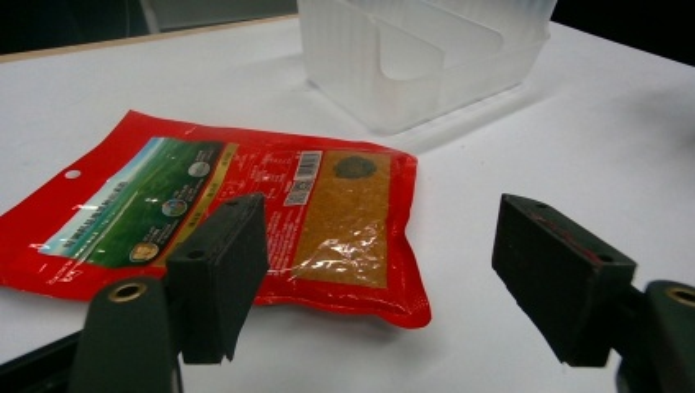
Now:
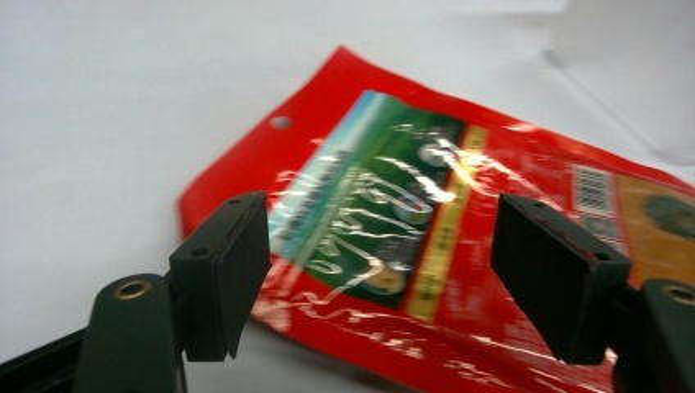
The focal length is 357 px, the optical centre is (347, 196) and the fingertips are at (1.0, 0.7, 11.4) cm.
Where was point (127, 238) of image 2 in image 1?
out of view
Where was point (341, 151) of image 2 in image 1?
[123, 182]
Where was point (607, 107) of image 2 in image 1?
[343, 108]
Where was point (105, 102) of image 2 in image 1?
out of view
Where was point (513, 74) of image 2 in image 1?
[280, 100]
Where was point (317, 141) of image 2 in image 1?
[103, 180]
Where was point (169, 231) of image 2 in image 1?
out of view
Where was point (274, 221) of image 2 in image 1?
[60, 238]
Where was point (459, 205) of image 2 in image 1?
[210, 197]
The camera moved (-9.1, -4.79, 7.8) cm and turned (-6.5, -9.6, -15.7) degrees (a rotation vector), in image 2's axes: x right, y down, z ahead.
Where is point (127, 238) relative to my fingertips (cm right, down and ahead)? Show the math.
Same point in image 1: out of view, so can't triangulate
Depth by eye: about 13.1 cm
Right of the camera = (x - centre x) * depth / focal length = (127 - 347) * 13.1 / 357 = -8.1 cm
Down from the camera = (y - centre y) * depth / focal length = (238 - 196) * 13.1 / 357 = 1.5 cm
From the fingertips = (right, down, depth) - fingertips = (-8.1, 1.5, 13.1) - (1.0, 0.7, 11.4) = (-9.1, 0.8, 1.7) cm
Between the fingers? no
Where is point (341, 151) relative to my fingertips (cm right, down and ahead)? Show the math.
Same point in image 1: (123, 182)
Lens distortion: small
With the camera's turn undone = (123, 182) rotated by (6.5, 9.6, 15.7) degrees = (211, 96)
Disparity in x = 211 - 341 = -130 px
Pixels from centre = 211 - 347 = -136 px
Depth = (focal length * move right - pixels from centre * move ahead) / disparity = (357 * (-9.1) - (-136) * 7.8) / (-130) = (-3248.7 - (-1060.8)) / (-130) = -2187.9 / (-130) = 16.8 cm
Right of the camera = (x - centre x) * depth / focal length = (341 - 347) * 16.8 / 357 = -0.3 cm
Down from the camera = (y - centre y) * depth / focal length = (151 - 196) * 16.8 / 357 = -2.1 cm
From the fingertips = (right, down, depth) - fingertips = (-0.3, -2.1, 16.8) - (1.0, 0.7, 11.4) = (-1.3, -2.8, 5.4) cm
Between the fingers? no
